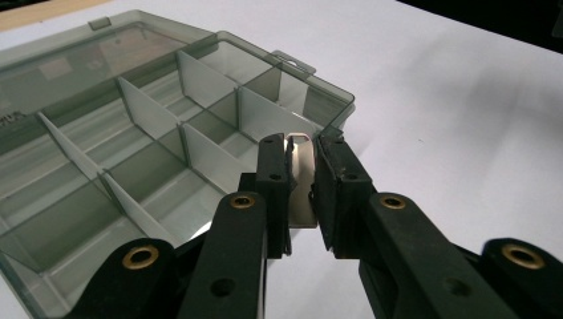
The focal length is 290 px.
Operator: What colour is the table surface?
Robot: The table surface is white.
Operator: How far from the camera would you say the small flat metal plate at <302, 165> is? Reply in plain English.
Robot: About 9.5 centimetres.
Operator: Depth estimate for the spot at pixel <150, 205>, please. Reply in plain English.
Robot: The depth is 17.4 centimetres.
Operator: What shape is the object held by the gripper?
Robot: It is flat and elongated, with a rounded top end.
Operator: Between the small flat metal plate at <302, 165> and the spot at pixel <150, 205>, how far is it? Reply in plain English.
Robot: Best guess: 12.0 centimetres.
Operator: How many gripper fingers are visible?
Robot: There are two gripper fingers.
